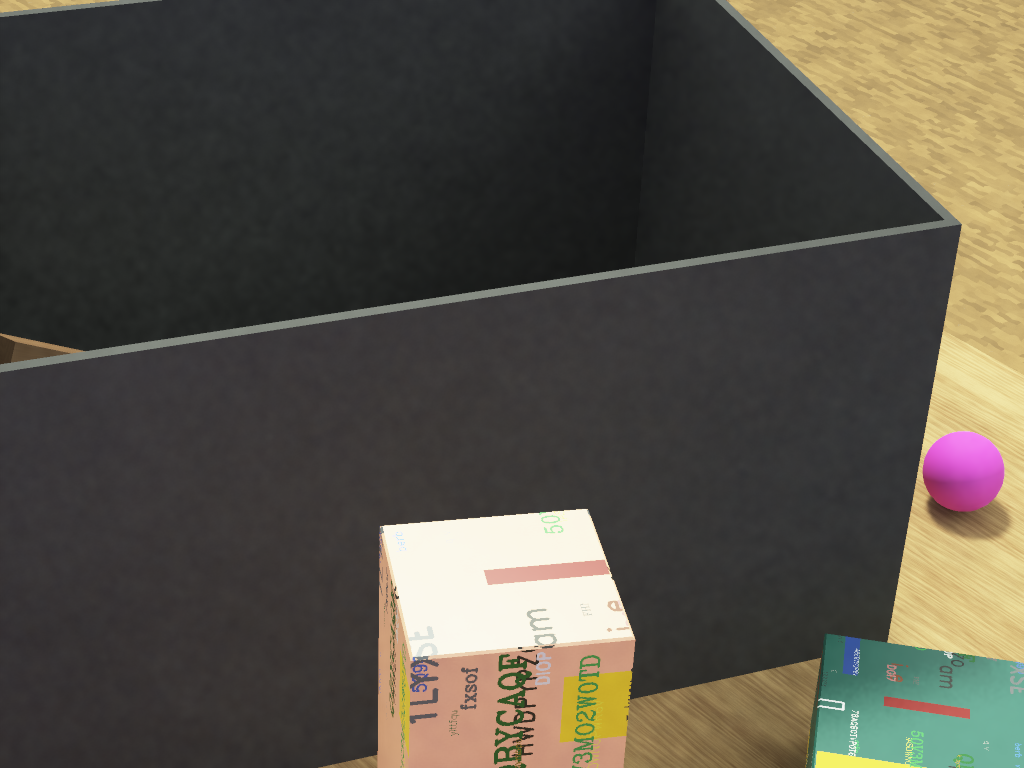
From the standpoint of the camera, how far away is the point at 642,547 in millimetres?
908

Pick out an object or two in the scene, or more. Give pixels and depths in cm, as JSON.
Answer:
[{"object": "ball", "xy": [963, 471], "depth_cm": 105.6}]

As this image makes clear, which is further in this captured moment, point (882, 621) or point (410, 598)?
point (882, 621)

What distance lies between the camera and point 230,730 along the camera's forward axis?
0.88m

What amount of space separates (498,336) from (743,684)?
236mm

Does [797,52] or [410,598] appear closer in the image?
[410,598]

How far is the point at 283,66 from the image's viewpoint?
41.81 inches

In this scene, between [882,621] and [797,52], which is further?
[797,52]

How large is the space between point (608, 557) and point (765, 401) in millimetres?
92

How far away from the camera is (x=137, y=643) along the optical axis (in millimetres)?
842

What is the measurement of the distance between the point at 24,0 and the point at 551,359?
300.9 cm

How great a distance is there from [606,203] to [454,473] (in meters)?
0.36

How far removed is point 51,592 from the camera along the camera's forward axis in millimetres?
815

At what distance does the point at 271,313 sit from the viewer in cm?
113.7

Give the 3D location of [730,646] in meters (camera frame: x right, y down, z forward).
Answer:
(0.096, 0.116, 0.959)

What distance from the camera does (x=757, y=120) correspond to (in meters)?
1.02

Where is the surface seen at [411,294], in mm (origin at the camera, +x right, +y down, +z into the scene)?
(-54, -48, 1161)

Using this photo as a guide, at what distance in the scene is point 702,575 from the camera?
3.049ft
